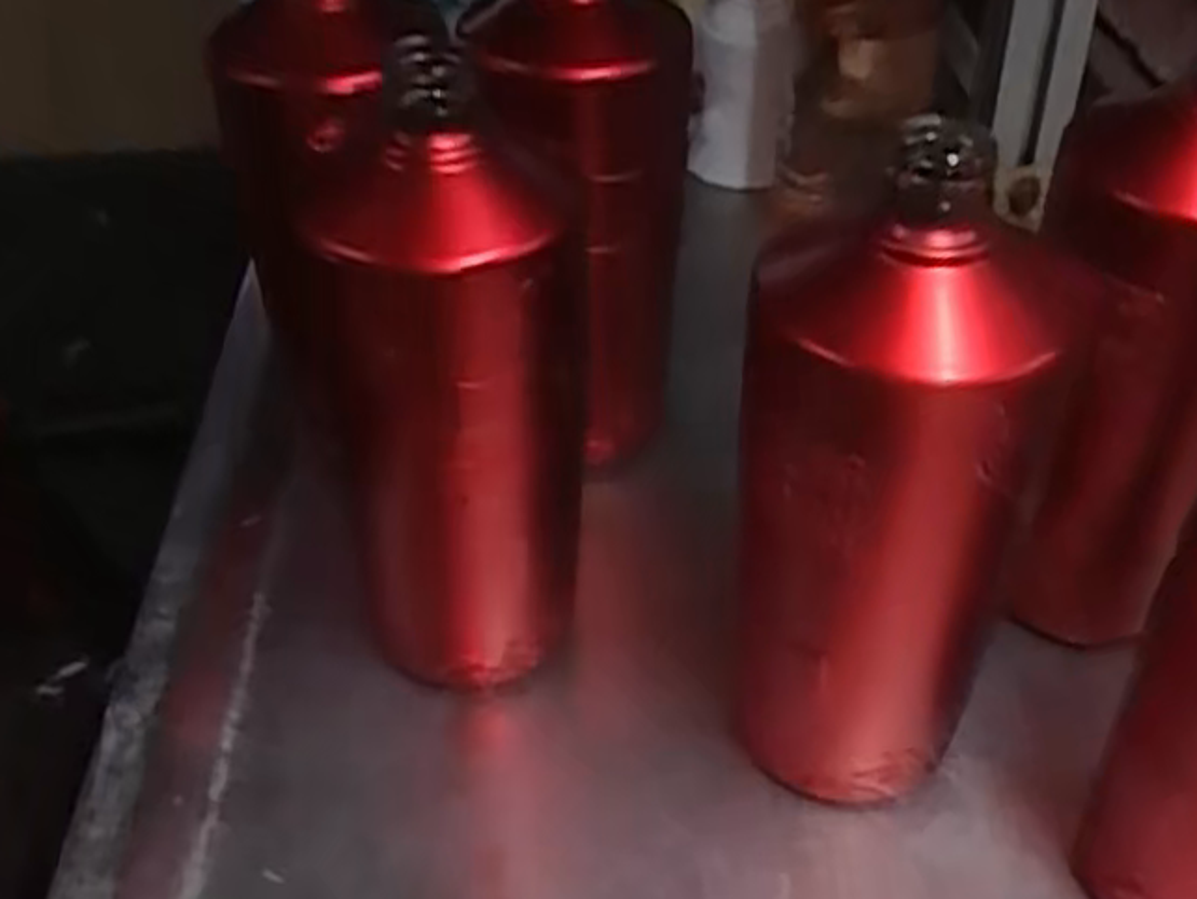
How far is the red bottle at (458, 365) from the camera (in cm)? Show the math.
Edge pixels: (408, 37), (508, 680)
Actual size ≈ 20.3 cm
Apparent size = √((508 − 408)² + (680 − 37)²) = 651 px
Focal length ≈ 1250 px
Distance = focal length × actual size ÷ apparent size = 1250 × 20.3 ÷ 651 = 39.0 cm
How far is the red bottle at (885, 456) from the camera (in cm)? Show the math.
Edge pixels: (912, 118), (899, 795)
Actual size ≈ 19.5 cm
Apparent size = √((912 − 899)² + (795 − 118)²) = 677 px
Distance = focal length × actual size ÷ apparent size = 1250 × 19.5 ÷ 677 = 36.0 cm
